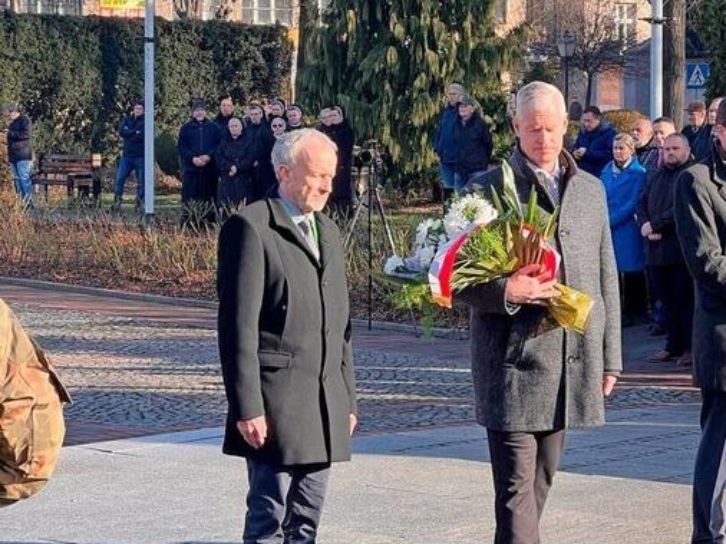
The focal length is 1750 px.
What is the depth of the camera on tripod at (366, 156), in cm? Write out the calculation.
Edge pixels: (352, 154), (384, 154)
True span ≈ 31.8 cm
Apparent span = 384 − 352 = 32 px
Distance = focal length × true span / apparent span = 1750 × 31.8 / 32 = 1739.1 cm
